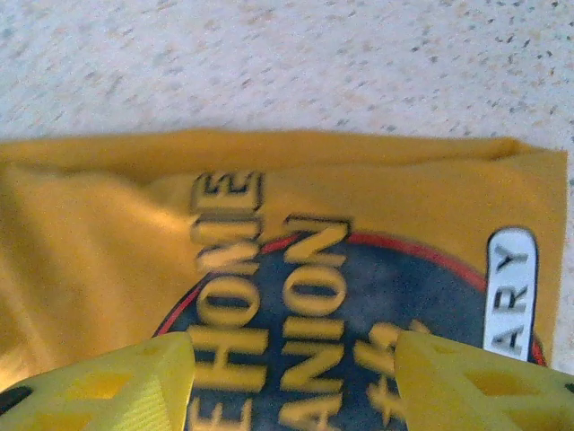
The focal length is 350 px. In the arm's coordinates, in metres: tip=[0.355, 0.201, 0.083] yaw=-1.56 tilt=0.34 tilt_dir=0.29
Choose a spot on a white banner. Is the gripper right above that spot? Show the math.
White banner: at (511, 287)
Going straight down, the gripper lands at: (302, 298)
Error right in the image ≈ 0.074 m
Error up in the image ≈ 0.005 m
Image right, in the arm's axes = (cos(yaw), sin(yaw)) = (cos(-1.56), sin(-1.56)) = (0.011, -1.000)
Image up, in the arm's axes = (-sin(yaw), cos(yaw)) = (1.000, 0.011)
Move = error right · image right + error up · image up = 0.074 · (0.011, -1.000) + 0.005 · (1.000, 0.011) = (0.006, -0.074) m
Goal = tip + move = (0.355, 0.201) + (0.006, -0.074) = (0.361, 0.127) m
Distance to move = √(0.006² + (-0.074)²) = 0.074 m
Lined up (within 0.02 m)? 0.074 ≥ 0.02, so no
